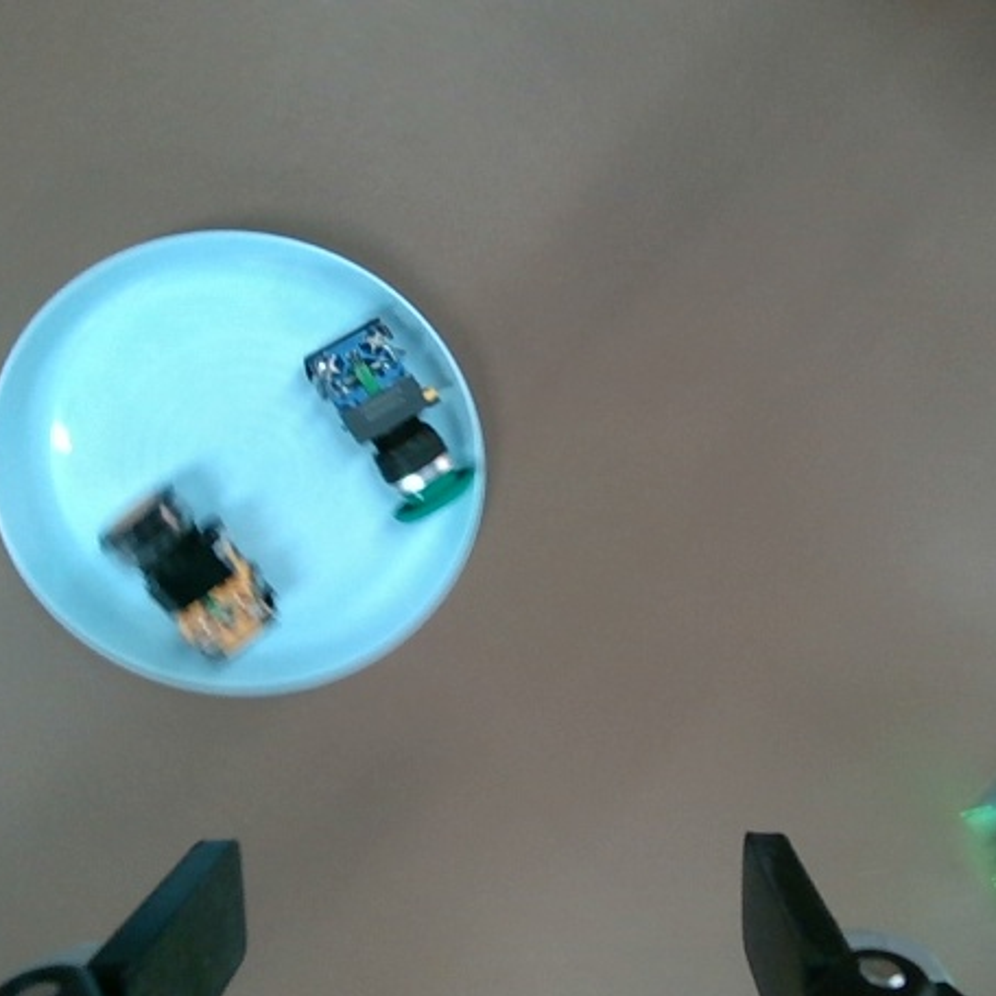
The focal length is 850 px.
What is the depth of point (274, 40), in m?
0.310
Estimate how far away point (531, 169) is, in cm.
34.9
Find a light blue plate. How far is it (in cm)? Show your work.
Pixel: (153, 376)
Endpoints: (234, 232), (234, 695)
Apparent size = 695 - 232 = 463 px
Real size ≈ 18.5 cm
Distance = focal length · real size / apparent size = 850 · 18.5 / 463 = 34.0 cm
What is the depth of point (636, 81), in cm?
35.2
